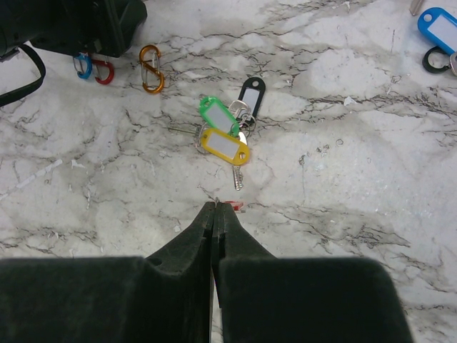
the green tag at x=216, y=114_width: 0.9 in
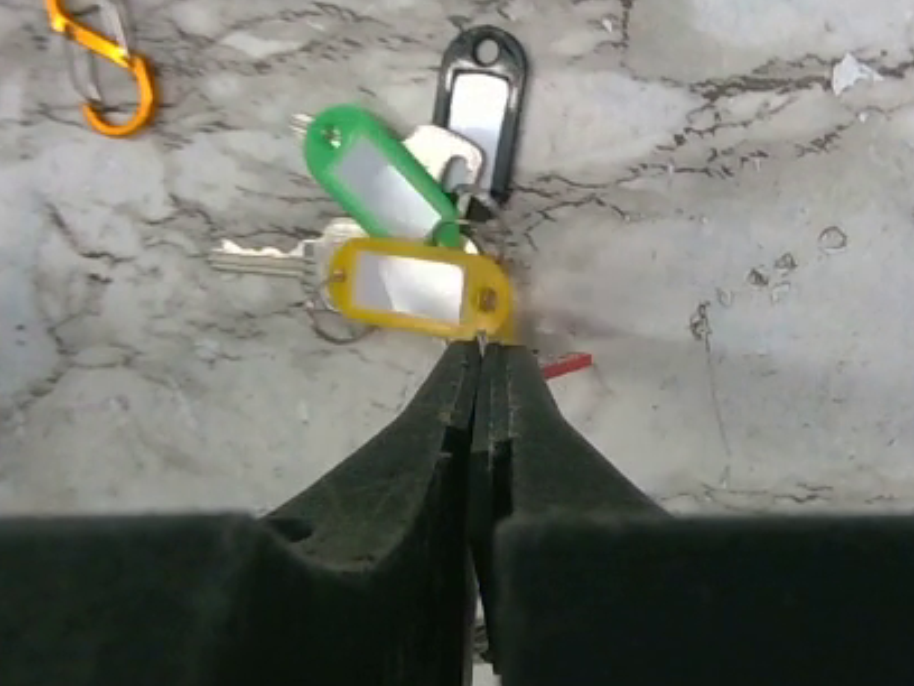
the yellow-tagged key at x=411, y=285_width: 0.9 in
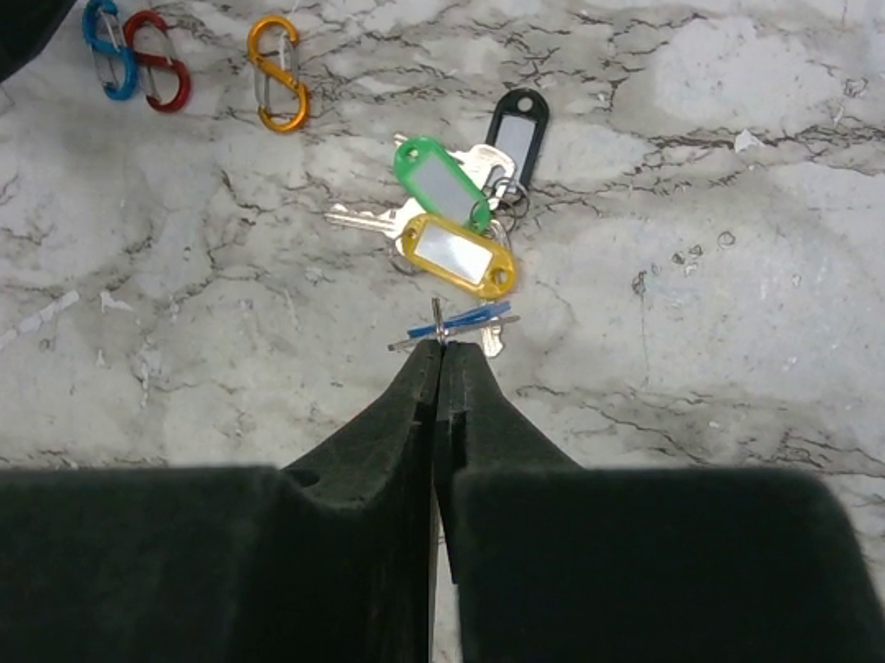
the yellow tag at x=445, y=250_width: 0.8 in
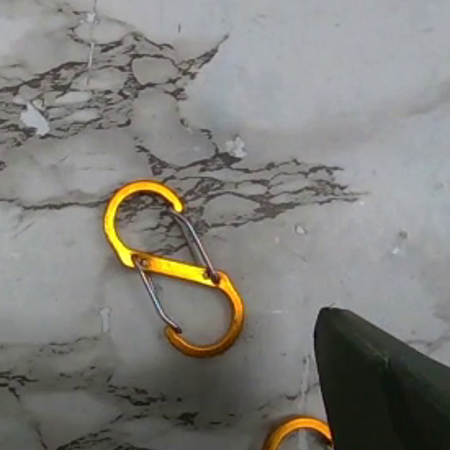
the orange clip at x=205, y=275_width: 0.7 in
